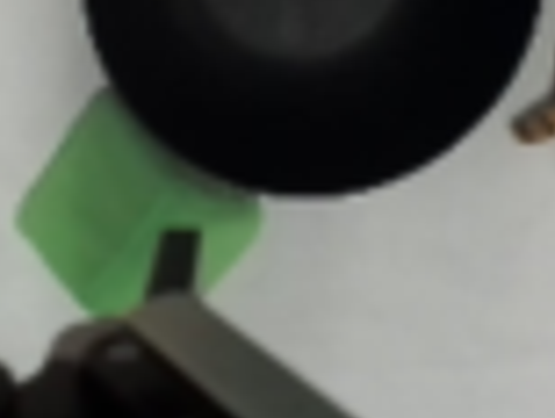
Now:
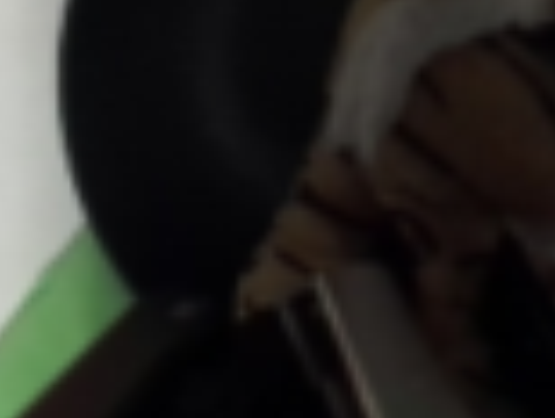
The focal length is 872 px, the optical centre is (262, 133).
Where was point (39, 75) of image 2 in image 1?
out of view
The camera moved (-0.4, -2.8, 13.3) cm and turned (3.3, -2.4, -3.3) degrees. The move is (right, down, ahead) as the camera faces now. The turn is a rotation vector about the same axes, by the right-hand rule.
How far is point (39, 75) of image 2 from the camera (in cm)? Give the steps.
Same point in image 1: out of view, so can't triangulate
Estimated depth ≈ 26.6 cm
